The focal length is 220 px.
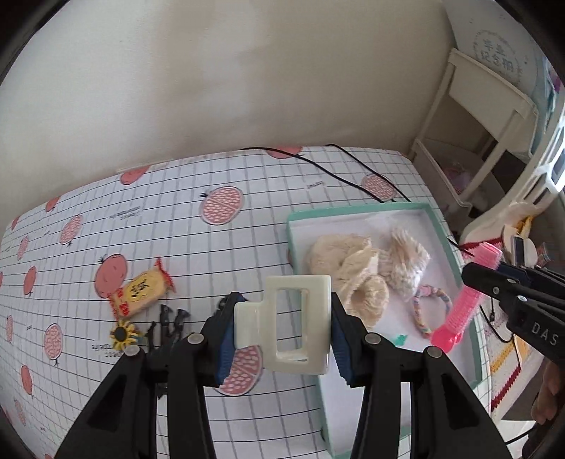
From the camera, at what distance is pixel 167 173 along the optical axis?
33.2cm

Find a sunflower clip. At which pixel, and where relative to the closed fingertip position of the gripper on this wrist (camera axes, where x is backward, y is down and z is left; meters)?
(122, 334), offset (-0.040, 0.062, 0.169)

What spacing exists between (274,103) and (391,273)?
1.195 ft

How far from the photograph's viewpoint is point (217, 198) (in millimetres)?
309

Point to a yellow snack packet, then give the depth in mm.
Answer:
(141, 293), 207 mm

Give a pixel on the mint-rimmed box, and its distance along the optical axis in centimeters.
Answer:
[438, 234], 26.8 centimeters

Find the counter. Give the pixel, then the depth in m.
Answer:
(177, 226), 0.283 m

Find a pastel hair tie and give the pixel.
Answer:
[427,307]

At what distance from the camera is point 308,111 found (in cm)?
38.3

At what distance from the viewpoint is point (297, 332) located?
8.90 inches

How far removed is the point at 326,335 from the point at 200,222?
244 millimetres

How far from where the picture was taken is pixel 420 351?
20.8cm

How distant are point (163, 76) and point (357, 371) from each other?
18.11 inches

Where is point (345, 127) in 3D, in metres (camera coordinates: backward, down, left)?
(-0.423, -0.261, -0.144)

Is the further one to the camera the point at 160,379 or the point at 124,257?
the point at 124,257

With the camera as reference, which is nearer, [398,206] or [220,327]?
[220,327]

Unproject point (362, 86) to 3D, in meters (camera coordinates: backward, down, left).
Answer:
(-0.332, -0.317, -0.163)

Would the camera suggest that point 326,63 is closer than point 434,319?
No

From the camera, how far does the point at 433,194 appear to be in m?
0.41

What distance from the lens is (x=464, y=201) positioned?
321 millimetres

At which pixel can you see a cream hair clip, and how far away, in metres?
[295, 323], 0.230 metres

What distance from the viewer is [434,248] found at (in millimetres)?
276

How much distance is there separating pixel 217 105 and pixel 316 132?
22.1cm
